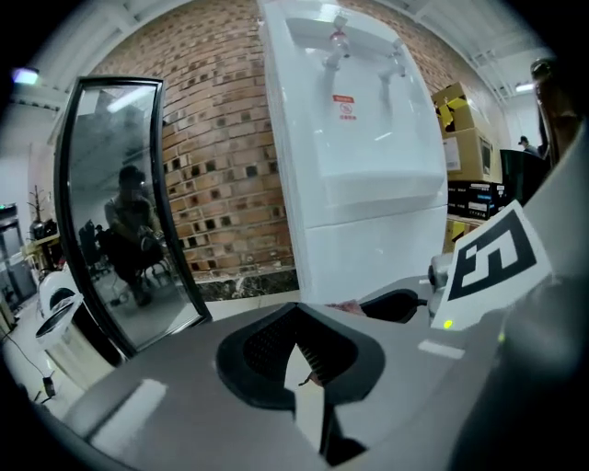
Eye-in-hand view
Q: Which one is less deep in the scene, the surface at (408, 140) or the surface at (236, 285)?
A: surface at (408, 140)
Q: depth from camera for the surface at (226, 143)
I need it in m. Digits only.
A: 0.467
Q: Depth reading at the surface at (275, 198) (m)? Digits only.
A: 0.546
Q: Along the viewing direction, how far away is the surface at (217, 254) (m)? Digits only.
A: 0.579
